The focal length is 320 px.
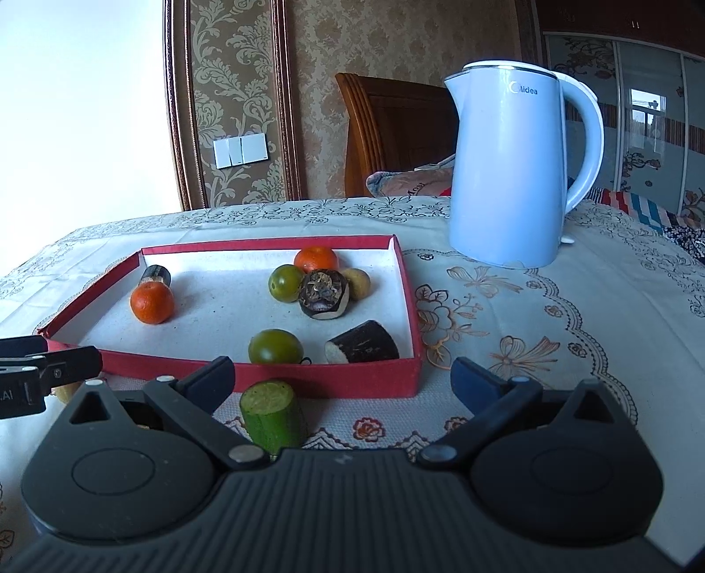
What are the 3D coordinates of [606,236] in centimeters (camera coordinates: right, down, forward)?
(43.5, -6.9, 41.1)

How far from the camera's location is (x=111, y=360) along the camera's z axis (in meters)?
0.196

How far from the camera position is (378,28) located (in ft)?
3.740

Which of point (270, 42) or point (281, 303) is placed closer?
point (281, 303)

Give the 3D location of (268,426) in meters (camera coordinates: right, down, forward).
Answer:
(-0.038, 0.075, 0.153)

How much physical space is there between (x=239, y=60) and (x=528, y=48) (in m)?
2.568

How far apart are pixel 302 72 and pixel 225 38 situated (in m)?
0.335

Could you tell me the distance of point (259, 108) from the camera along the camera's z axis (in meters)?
0.936

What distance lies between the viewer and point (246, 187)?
100.5cm

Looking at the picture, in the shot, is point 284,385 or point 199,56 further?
point 199,56

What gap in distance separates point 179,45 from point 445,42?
1.416 metres

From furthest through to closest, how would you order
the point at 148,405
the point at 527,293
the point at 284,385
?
1. the point at 527,293
2. the point at 284,385
3. the point at 148,405

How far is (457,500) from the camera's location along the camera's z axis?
4.3cm

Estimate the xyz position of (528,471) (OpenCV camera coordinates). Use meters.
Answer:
(0.034, 0.035, 0.045)

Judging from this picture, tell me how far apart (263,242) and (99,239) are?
0.471 meters

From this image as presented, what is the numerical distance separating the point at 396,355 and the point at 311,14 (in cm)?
128.8

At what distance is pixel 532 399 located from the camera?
7.3cm

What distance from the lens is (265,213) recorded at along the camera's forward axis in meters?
0.571

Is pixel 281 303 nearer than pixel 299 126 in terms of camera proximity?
Yes

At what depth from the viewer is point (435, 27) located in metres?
1.327

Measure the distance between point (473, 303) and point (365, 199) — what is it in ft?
1.272

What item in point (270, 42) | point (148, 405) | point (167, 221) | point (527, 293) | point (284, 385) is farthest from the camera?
point (270, 42)

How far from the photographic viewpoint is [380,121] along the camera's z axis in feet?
3.851
